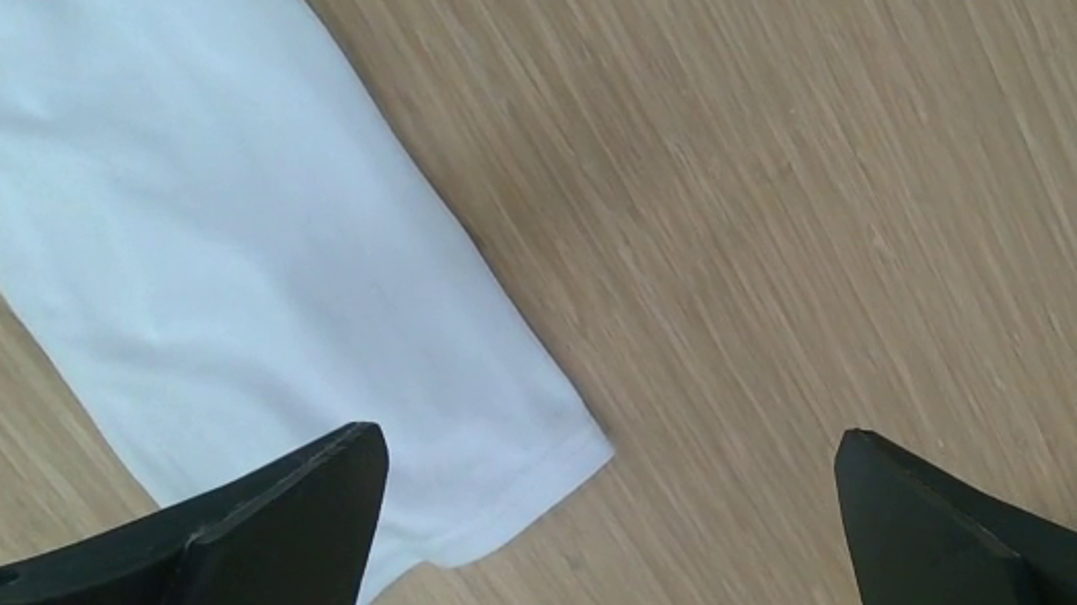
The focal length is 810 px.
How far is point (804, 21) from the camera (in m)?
0.341
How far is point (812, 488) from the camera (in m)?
0.372
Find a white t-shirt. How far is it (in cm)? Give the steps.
Location: (192, 202)
Endpoints: (42, 345), (365, 96)
Size in pixels = sqrt((365 - 42)^2 + (345 - 96)^2) = 408 px
True size ≈ 14.1 cm
Distance = focal length * true size / size in pixels = 810 * 14.1 / 408 = 28.0 cm
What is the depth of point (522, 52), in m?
0.317
